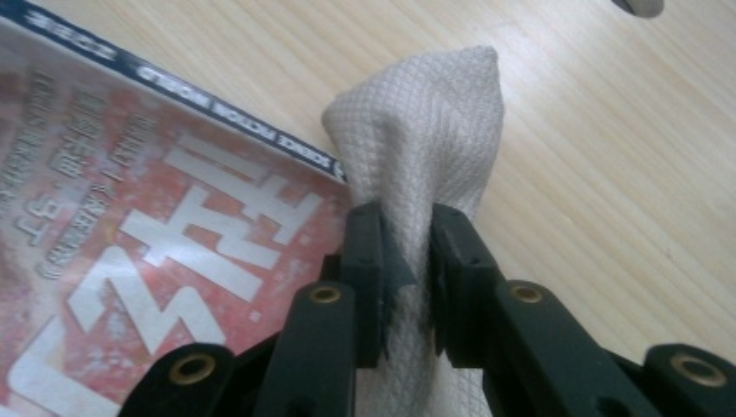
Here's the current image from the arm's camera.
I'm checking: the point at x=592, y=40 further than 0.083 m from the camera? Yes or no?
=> Yes.
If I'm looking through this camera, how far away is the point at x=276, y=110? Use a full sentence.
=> Measured from the camera, the point at x=276, y=110 is 0.143 m away.
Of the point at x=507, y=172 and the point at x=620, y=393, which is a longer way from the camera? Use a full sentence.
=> Of the point at x=507, y=172 and the point at x=620, y=393, the camera is farther from the point at x=507, y=172.
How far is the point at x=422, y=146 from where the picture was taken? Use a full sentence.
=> In camera coordinates, the point at x=422, y=146 has a depth of 0.095 m.
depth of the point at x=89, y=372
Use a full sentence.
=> The distance between the lens and the point at x=89, y=372 is 0.098 m.
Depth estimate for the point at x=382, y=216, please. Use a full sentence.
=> From the viewpoint of this photo, the point at x=382, y=216 is 0.098 m away.
